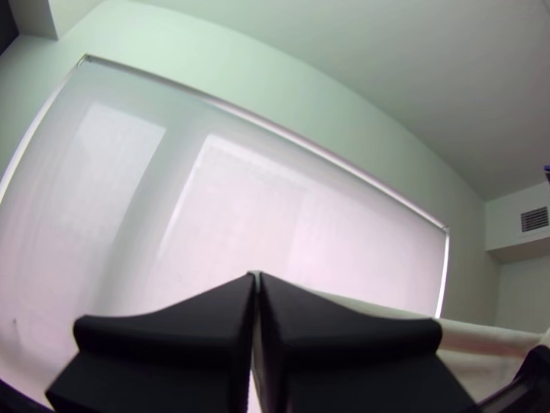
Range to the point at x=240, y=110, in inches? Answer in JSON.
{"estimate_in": 35.2}
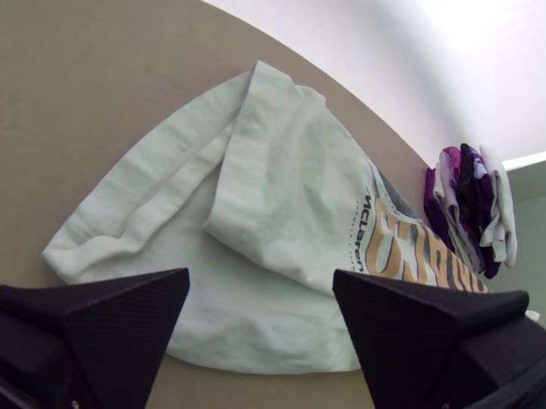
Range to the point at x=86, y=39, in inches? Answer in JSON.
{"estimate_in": 5.4}
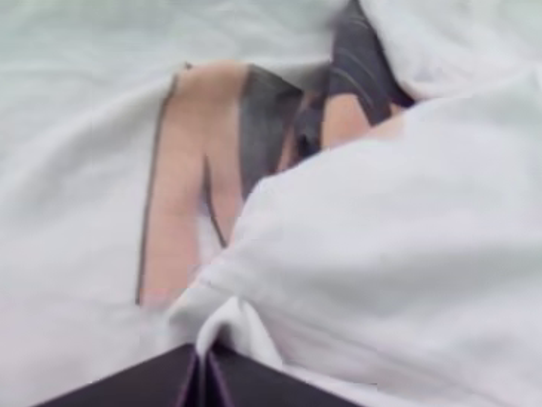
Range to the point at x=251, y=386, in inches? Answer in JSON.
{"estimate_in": 3.0}
